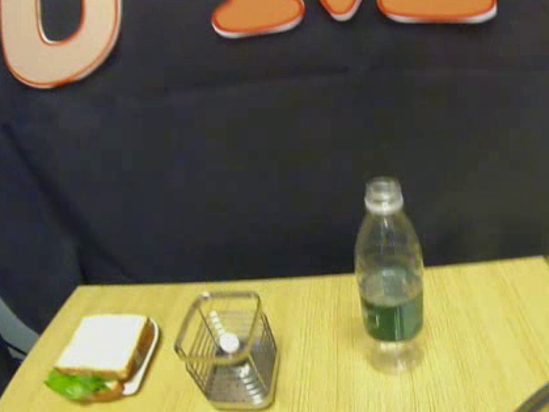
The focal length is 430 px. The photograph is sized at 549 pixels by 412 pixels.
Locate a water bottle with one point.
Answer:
(389, 276)

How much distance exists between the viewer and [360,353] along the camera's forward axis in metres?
0.402

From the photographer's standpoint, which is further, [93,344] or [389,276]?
[93,344]

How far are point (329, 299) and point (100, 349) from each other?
28.2 cm

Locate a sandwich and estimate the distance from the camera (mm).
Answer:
(100, 354), 407 mm

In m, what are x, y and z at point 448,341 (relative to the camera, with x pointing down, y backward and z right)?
(0.160, -0.382, 0.174)

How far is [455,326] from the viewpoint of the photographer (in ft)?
1.308

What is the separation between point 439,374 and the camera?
1.138 ft

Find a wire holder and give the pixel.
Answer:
(228,352)

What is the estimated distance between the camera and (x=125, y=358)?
39.7 cm

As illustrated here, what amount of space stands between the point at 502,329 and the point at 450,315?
63mm

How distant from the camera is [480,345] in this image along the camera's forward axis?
364 millimetres

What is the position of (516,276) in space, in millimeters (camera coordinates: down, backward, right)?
(98, -446, 295)

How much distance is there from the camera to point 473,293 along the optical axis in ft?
1.438

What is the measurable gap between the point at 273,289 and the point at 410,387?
240 mm

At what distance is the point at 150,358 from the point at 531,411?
0.406 meters

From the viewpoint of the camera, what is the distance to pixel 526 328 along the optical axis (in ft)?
1.200

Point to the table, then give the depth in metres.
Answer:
(329, 381), 0.376 metres

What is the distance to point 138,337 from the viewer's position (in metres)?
0.434
